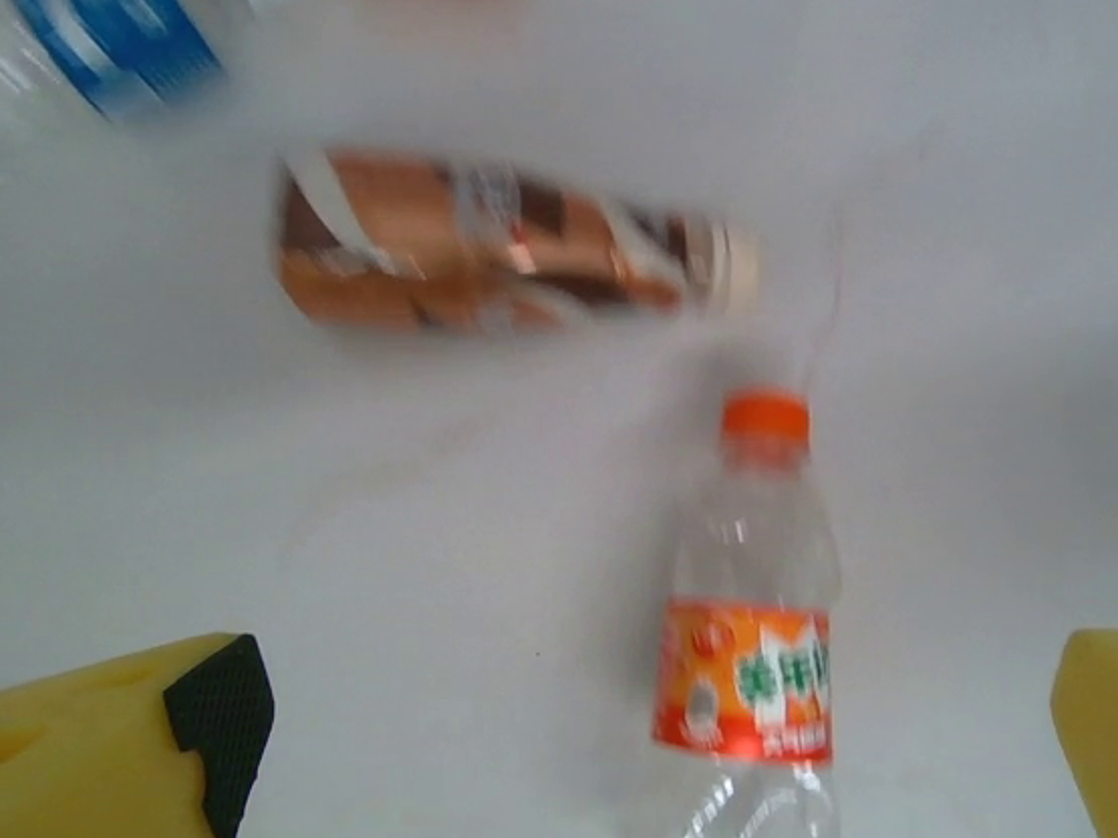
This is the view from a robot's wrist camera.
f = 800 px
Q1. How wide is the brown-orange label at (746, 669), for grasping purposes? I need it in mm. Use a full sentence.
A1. Edge to edge, the brown-orange label at (746, 669) spans 49 millimeters.

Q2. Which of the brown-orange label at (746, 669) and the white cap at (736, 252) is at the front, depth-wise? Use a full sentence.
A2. For the brown-orange label at (746, 669) versus the white cap at (736, 252), closer to the camera is the brown-orange label.

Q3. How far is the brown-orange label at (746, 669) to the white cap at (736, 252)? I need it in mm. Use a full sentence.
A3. The brown-orange label at (746, 669) and the white cap at (736, 252) sit about 142 millimeters from each other.

